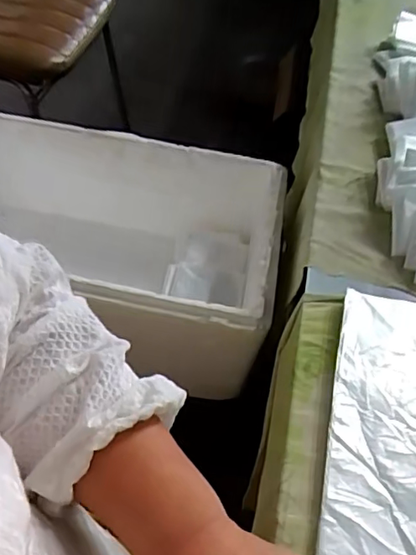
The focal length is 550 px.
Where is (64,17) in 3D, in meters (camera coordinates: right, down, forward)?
(-0.280, -0.474, 1.102)

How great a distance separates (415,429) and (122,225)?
0.515 meters

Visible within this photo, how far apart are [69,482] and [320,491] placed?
0.606 feet

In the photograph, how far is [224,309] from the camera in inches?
21.92

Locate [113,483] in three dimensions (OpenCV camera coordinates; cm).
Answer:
(-5.7, 12.5, 30.8)

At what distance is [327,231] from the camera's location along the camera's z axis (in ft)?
1.885

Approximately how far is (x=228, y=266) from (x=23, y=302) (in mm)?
408

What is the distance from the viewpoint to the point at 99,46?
4.364 ft

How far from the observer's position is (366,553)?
0.356 m

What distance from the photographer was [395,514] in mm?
377

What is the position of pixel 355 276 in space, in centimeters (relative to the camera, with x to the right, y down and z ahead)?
(13.0, 0.6, 53.2)

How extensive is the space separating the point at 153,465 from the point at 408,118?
1.727 ft

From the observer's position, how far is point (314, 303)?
0.509 metres

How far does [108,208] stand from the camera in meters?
0.793

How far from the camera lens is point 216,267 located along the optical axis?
0.713 m

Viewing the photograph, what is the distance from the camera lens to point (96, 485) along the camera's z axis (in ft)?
1.015
